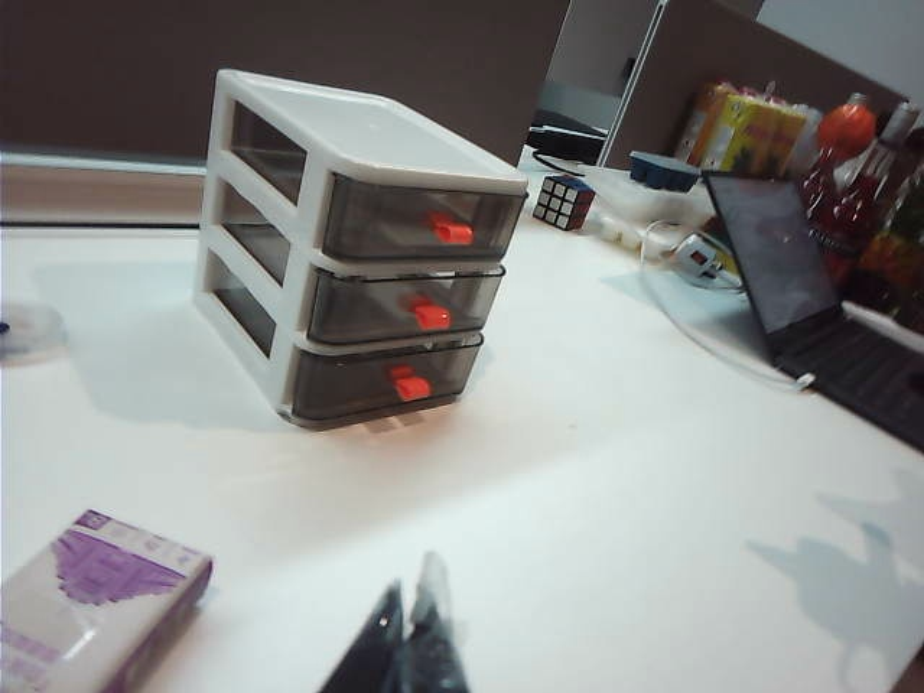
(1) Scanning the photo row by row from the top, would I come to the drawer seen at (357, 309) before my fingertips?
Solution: Yes
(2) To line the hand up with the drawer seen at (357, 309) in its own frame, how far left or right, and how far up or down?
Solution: 5.6 centimetres left, 7.4 centimetres down
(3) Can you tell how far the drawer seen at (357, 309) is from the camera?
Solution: About 35.3 centimetres
